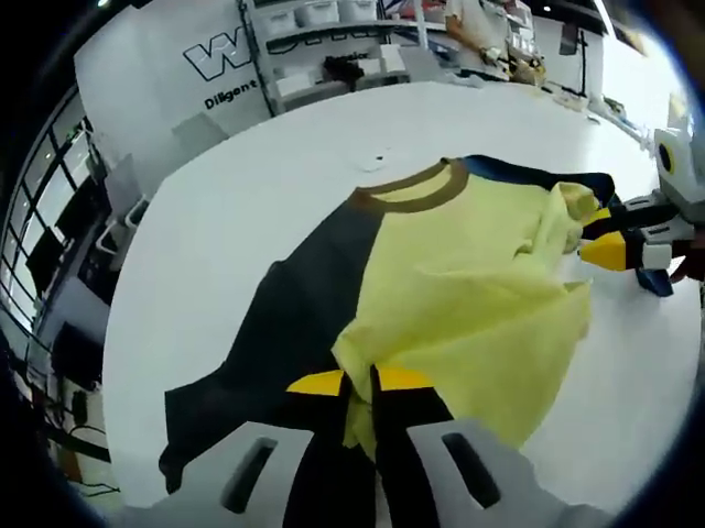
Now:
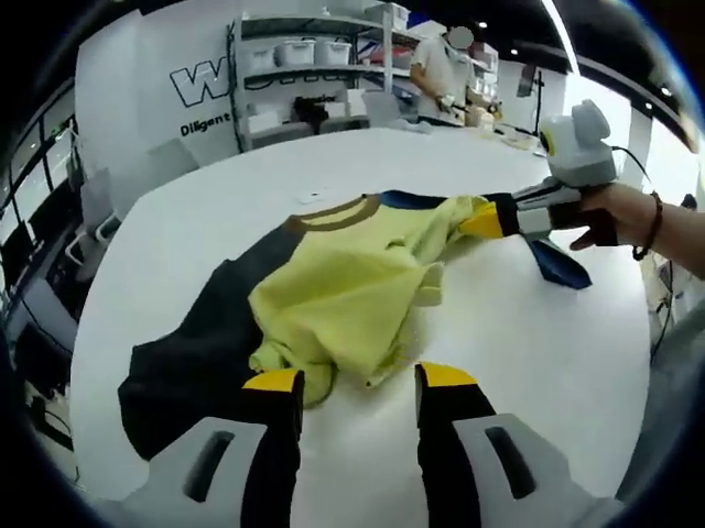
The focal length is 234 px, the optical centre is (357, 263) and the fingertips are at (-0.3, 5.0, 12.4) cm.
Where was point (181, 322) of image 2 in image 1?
[225, 359]
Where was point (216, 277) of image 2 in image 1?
[266, 290]
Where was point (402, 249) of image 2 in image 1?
[533, 259]
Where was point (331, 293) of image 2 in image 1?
[448, 335]
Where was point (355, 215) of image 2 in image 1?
[441, 189]
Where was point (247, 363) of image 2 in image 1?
[341, 440]
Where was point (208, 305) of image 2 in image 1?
[261, 336]
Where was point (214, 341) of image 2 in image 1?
[276, 396]
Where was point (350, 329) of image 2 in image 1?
[490, 394]
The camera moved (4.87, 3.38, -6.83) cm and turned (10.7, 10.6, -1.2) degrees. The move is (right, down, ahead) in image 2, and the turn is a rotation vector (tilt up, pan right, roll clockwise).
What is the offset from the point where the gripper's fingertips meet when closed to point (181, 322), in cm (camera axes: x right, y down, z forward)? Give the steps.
In image 1: (225, 359)
Lens distortion: large, but it has little effect on this depth
With the camera's turn undone = (225, 359) rotated by (-10.7, -10.6, 1.2) degrees = (137, 431)
Shift in y = 431 - 322 = 109 px
Pixels from centre = 431 - 263 = 168 px
Depth = (focal length · move down - pixels from centre · move ahead) / shift = (234 · 3.38 - 168 · (-6.83)) / 109 = (790.92 - (-1147.44)) / 109 = 1938.36 / 109 = 17.8 cm
Right of the camera ≈ -17.5 cm
Down from the camera ≈ 5.9 cm
Offset = (right, down, depth) - fingertips = (-17.5, 5.9, 17.8) - (-0.3, 5.0, 12.4) = (-17.2, 0.9, 5.4) cm
Is that point where the fingertips would close? no
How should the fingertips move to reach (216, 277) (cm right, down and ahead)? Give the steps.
In image 1: (266, 290)
Lens distortion: large, but it has little effect on this depth
With the camera's turn undone = (266, 290) rotated by (-10.7, -10.6, 1.2) degrees = (205, 338)
Shift in y = 338 - 277 = 61 px
Pixels from centre = 338 - 263 = 75 px
Depth = (focal length · move down - pixels from centre · move ahead) / shift = (234 · 3.38 - 75 · (-6.83)) / 61 = (790.92 - (-512.25)) / 61 = 1303.17 / 61 = 21.4 cm
Right of the camera ≈ -14.9 cm
Down from the camera ≈ 1.5 cm
Offset = (right, down, depth) - fingertips = (-14.9, 1.5, 21.4) - (-0.3, 5.0, 12.4) = (-14.6, -3.5, 9.0) cm
Is that point where the fingertips would close? no
